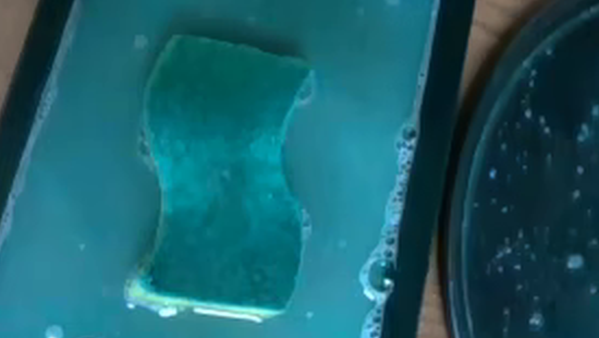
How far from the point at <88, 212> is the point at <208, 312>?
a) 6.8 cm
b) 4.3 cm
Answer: a
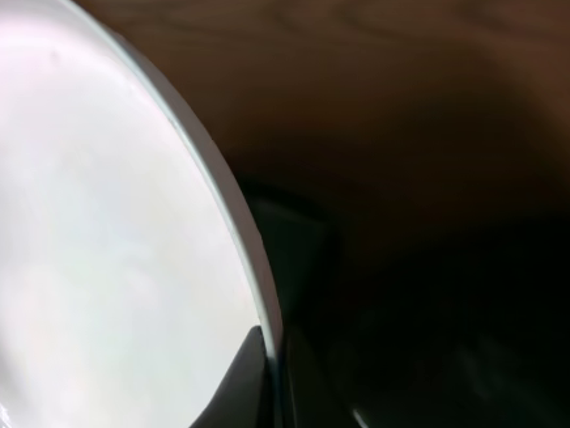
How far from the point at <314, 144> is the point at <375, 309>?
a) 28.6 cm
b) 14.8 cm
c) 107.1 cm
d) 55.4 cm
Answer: b
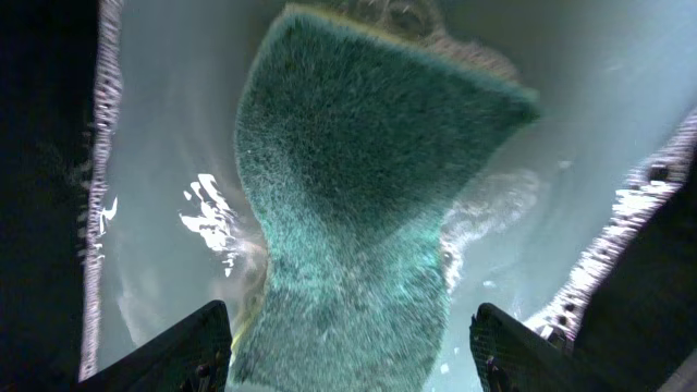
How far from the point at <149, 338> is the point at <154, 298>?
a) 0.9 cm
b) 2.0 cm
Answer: b
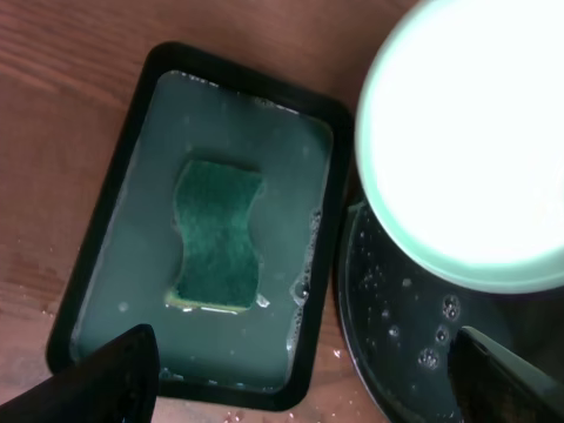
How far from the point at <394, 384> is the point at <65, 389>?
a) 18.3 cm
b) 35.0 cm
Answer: b
